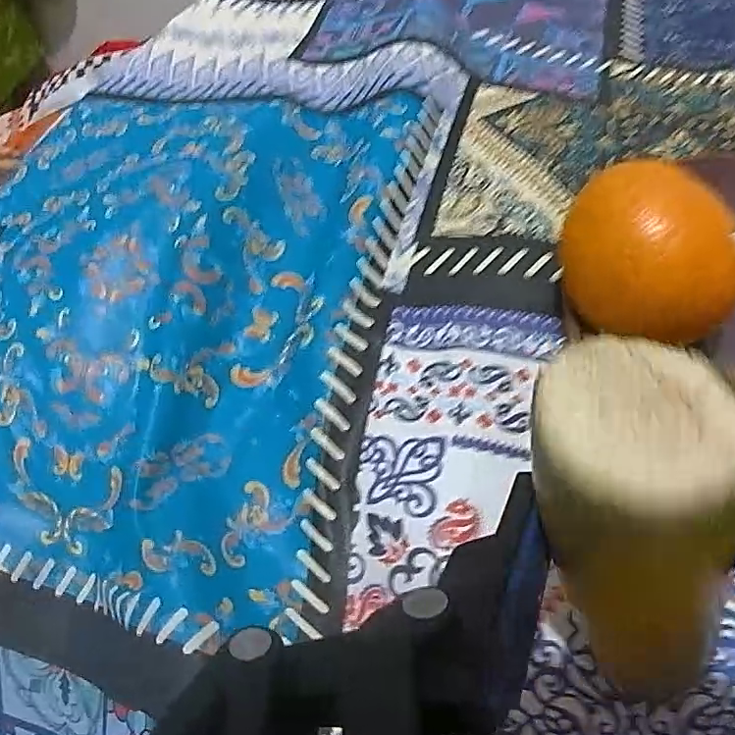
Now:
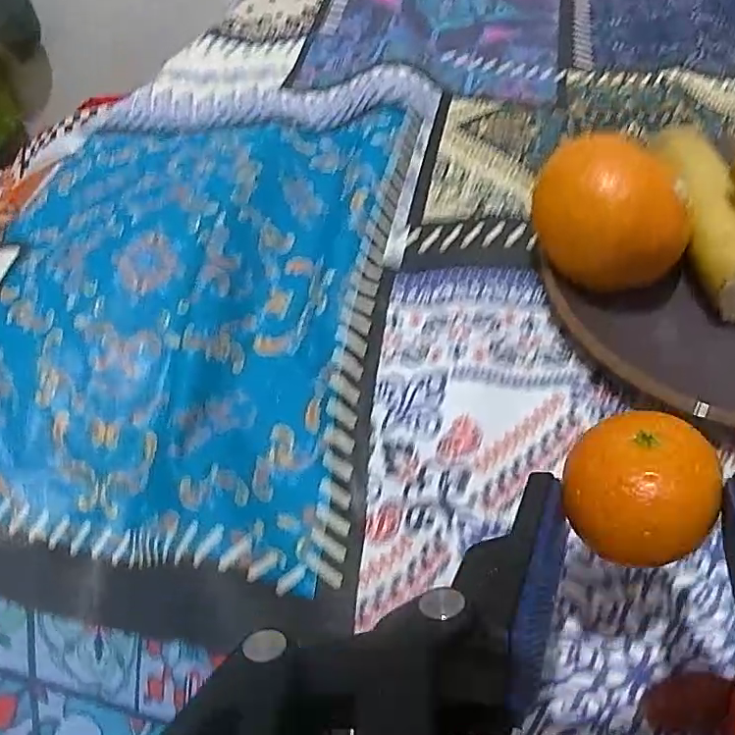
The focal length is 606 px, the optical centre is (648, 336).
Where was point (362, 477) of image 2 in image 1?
[344, 552]
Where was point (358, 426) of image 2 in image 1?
[342, 491]
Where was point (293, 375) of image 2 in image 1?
[272, 419]
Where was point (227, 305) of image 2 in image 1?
[201, 329]
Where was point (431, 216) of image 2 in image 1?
[442, 230]
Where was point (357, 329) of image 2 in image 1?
[347, 370]
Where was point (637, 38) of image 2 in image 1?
[692, 31]
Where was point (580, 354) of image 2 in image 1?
hidden
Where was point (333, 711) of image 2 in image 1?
on the gripper
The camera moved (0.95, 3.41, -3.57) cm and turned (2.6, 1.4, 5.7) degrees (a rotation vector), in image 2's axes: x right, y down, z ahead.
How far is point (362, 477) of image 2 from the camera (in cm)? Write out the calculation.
Match in image 1: (344, 552)
Lens distortion: too large to triangulate
Depth ≈ 19.3 cm
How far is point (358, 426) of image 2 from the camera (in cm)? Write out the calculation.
Match in image 1: (342, 491)
Lens distortion: too large to triangulate
Depth ≈ 20.2 cm
